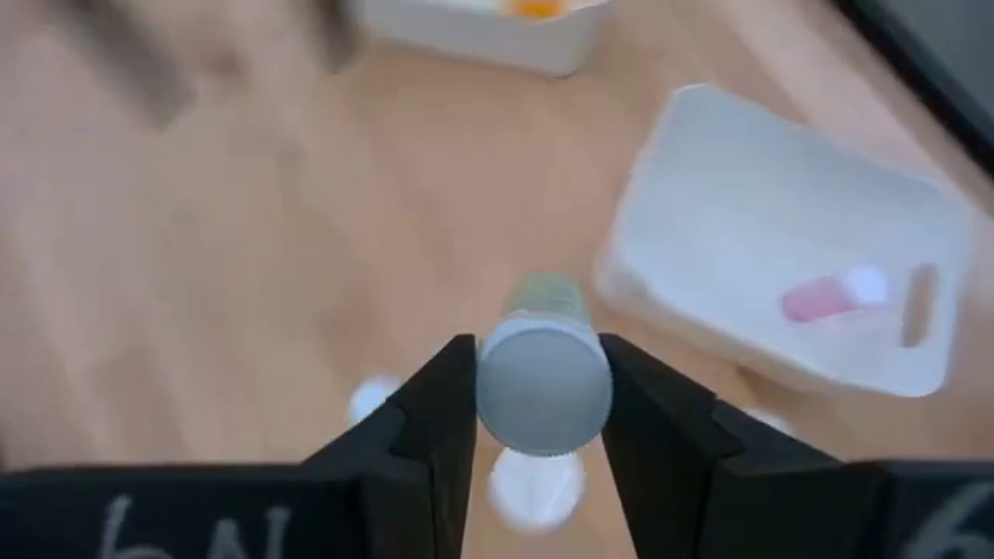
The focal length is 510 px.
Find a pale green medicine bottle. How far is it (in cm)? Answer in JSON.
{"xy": [541, 373], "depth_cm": 9.7}
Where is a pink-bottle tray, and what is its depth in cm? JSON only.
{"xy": [777, 249], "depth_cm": 37.5}
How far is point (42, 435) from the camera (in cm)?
29.9
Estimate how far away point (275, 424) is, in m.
0.312
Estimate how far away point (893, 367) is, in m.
0.293
